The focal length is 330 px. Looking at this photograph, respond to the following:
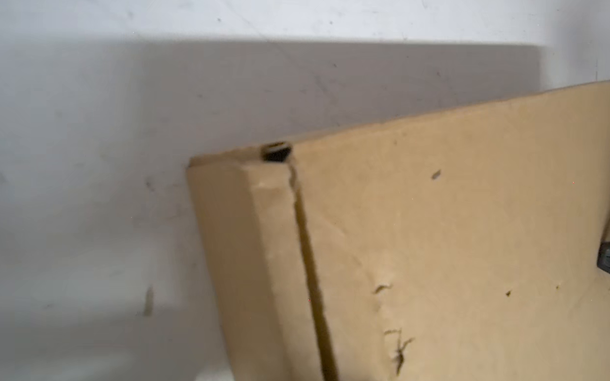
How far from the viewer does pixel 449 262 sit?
0.113m

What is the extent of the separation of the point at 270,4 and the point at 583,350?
0.887 feet

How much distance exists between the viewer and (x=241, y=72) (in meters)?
0.115

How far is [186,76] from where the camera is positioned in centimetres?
10.4

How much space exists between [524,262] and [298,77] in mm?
128

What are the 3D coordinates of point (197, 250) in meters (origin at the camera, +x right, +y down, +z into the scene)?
(-0.035, 0.019, 0.107)

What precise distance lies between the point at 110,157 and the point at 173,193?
19 millimetres

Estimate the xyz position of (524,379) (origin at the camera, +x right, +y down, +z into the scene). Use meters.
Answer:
(0.109, 0.088, 0.156)

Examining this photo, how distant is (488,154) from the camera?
0.419 feet

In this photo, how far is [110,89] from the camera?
0.305 ft

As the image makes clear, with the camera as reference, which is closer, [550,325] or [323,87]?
[323,87]

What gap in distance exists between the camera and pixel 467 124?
0.387ft

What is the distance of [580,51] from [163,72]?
38.0cm

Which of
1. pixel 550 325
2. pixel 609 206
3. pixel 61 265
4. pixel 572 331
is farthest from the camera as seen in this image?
pixel 609 206

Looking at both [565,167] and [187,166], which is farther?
[565,167]

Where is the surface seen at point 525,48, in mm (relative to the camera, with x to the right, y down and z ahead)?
(158, -94, 244)

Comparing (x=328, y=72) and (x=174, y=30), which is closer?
(x=174, y=30)

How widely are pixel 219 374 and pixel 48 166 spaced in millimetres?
78

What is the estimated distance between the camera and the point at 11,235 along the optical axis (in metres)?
0.081

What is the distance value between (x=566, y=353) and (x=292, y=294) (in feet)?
0.695

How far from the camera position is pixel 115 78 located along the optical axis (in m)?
0.093

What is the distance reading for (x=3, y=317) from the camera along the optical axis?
0.262ft

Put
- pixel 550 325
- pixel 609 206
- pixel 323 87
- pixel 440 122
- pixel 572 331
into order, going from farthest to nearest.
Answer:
pixel 609 206 > pixel 572 331 > pixel 550 325 > pixel 323 87 > pixel 440 122
